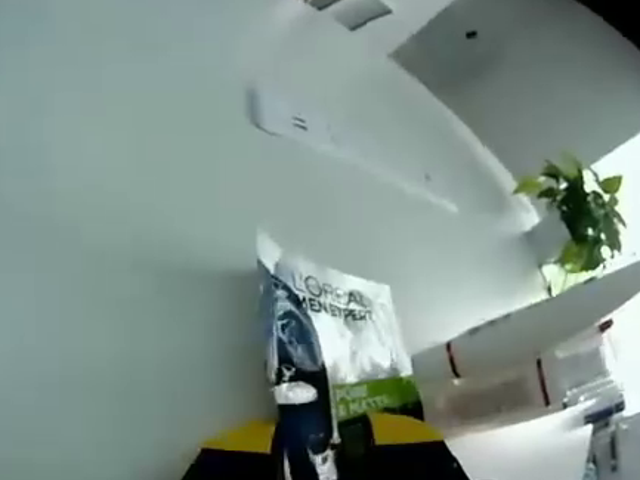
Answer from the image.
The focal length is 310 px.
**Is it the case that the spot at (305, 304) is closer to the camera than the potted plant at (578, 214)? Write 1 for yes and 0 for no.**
1

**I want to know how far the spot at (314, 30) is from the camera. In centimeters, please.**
47 cm.

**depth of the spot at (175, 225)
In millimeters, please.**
135 mm.

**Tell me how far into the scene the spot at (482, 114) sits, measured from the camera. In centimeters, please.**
231 cm.

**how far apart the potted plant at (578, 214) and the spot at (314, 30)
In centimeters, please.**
79 cm.

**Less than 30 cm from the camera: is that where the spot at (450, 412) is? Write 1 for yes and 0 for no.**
1

